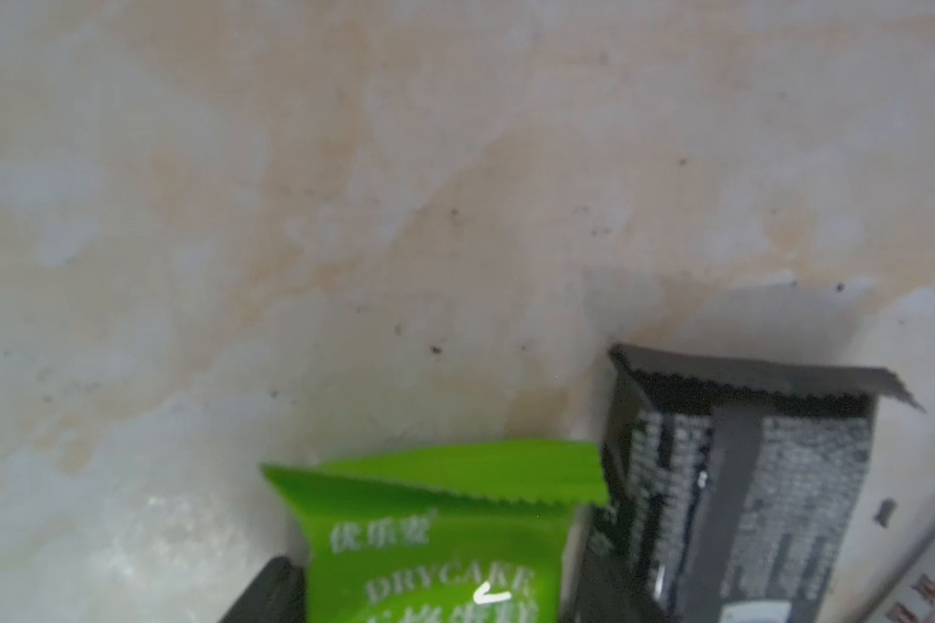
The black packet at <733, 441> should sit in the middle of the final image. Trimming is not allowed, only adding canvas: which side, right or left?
right
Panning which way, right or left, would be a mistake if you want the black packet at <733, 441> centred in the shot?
left
